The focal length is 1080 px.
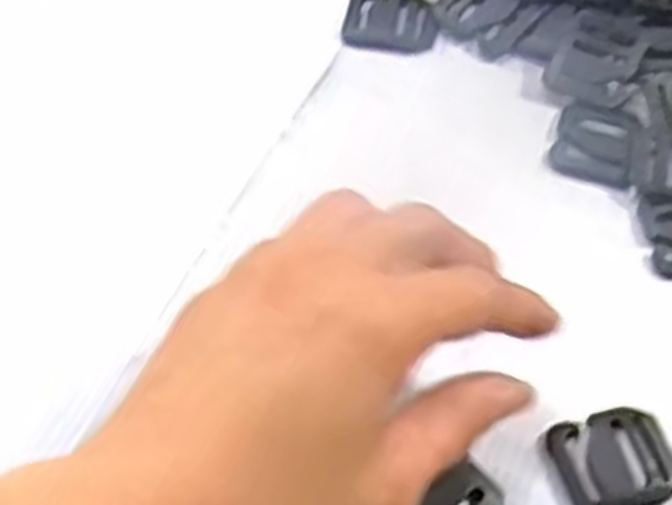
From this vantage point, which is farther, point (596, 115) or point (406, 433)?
point (596, 115)

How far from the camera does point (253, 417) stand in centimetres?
22.5

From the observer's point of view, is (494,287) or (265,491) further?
(494,287)

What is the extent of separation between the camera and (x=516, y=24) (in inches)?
16.11

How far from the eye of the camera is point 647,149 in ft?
1.23

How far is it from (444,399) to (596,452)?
0.216 ft

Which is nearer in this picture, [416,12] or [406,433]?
[406,433]

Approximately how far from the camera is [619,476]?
0.999 ft

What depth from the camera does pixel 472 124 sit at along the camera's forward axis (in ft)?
1.27

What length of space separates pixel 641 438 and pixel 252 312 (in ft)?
0.44

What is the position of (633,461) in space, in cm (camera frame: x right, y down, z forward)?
(8.5, 6.0, 30.7)

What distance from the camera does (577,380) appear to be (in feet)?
1.06

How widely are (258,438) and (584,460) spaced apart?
0.12m

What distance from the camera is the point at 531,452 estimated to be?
0.31 m

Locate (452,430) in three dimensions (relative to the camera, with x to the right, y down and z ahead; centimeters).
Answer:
(2.9, 4.4, 26.6)

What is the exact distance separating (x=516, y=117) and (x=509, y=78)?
0.78 inches

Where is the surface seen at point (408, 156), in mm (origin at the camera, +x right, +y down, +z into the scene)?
(25, -33, 376)

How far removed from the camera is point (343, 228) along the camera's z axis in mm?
269

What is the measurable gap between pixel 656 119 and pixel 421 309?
183 mm

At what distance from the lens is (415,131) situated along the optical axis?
0.38m

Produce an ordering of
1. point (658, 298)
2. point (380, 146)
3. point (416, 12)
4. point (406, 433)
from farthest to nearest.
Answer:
point (416, 12), point (380, 146), point (658, 298), point (406, 433)

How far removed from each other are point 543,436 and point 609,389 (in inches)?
1.07

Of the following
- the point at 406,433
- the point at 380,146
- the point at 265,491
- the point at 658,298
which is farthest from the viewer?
the point at 380,146
